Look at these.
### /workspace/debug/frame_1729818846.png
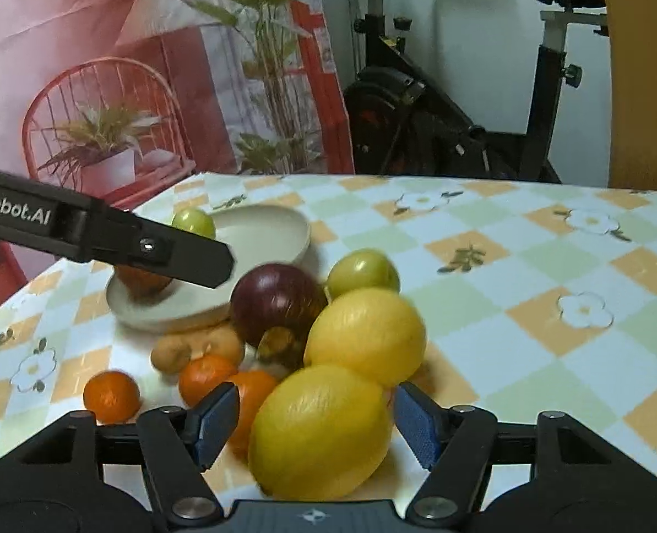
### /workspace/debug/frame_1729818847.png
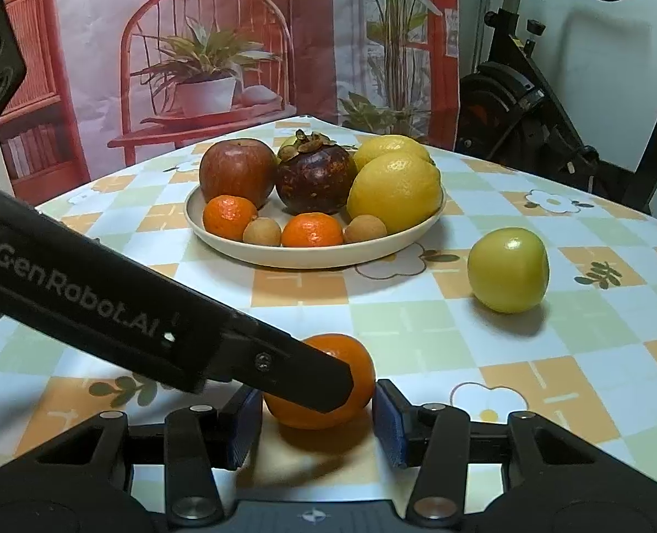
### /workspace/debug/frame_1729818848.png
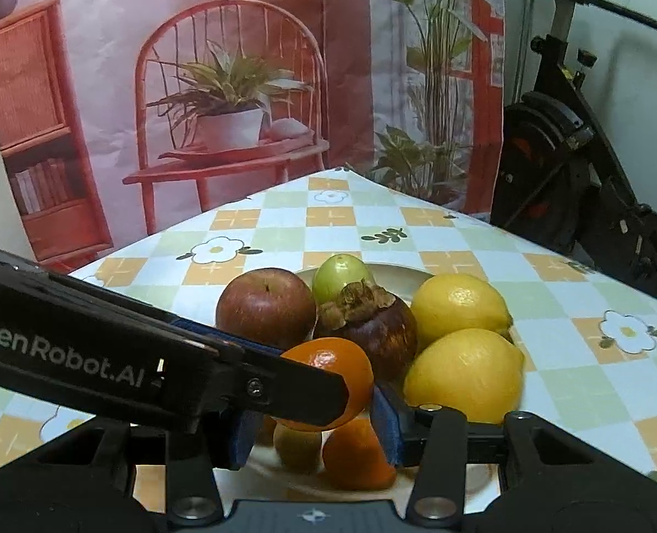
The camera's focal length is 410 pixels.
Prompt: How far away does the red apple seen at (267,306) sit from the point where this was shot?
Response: That's 8.9 inches.

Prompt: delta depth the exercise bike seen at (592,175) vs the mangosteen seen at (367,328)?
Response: It's 26.5 inches deeper.

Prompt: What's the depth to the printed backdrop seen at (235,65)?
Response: That's 29.3 inches.

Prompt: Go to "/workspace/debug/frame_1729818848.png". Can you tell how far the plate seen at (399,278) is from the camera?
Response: Depth: 11.9 inches.

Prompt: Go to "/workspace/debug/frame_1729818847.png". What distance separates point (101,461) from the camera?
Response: The depth is 2.4 inches.

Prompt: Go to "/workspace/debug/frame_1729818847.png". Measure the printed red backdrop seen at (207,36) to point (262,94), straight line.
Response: It comes to 7.7 inches.

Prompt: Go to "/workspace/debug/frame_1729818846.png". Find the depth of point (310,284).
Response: I'd estimate 9.2 inches.

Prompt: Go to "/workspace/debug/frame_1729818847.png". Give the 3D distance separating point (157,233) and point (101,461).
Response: I get 10.6 inches.

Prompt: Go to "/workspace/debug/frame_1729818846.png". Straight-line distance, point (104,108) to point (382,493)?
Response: Roughly 38.2 inches.

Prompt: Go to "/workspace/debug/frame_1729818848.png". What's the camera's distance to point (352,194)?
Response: About 20.0 inches.

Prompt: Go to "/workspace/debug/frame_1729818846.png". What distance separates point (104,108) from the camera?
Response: Looks like 31.8 inches.

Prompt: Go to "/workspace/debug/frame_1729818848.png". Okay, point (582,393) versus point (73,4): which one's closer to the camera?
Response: Point (582,393) is in front.

